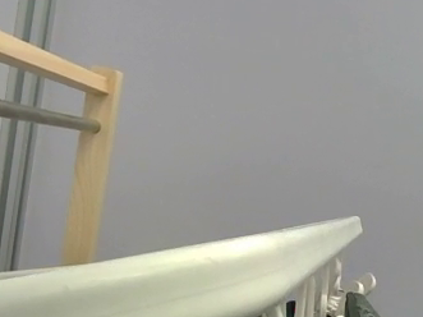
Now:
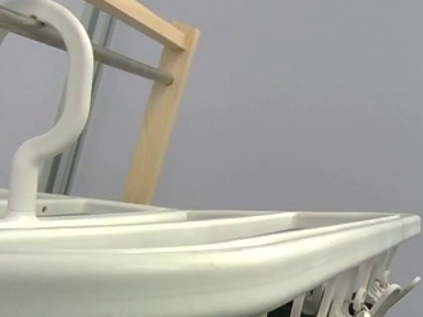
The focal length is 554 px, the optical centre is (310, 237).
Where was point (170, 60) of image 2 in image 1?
[94, 107]
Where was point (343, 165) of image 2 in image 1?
[298, 191]
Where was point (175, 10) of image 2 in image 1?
[102, 58]
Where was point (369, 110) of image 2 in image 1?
[317, 131]
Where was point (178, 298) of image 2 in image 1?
moved
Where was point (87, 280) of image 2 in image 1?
moved
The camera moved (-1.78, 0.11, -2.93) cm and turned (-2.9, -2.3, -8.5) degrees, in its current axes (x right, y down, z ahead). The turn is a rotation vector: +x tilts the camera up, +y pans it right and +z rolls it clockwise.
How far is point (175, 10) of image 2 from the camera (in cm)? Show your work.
Same point in image 1: (102, 58)
Lens distortion: small
Corrected for the turn = (102, 58) rotated by (2.9, 2.3, 8.5) degrees = (154, 2)
Shift in x = 154 - 175 = -21 px
Pixels from centre = 154 - 310 = -156 px
Depth = (focal length · move right - pixels from centre · move ahead) / shift = (554 · (-1.78) - (-156) · (-2.93)) / (-21) = (-986.12 - 457.08) / (-21) = -1443.2 / (-21) = 68.7 cm
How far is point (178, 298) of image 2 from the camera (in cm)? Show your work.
Same point in image 1: it moved, so can't triangulate
Estimated depth ≈ 8.9 cm
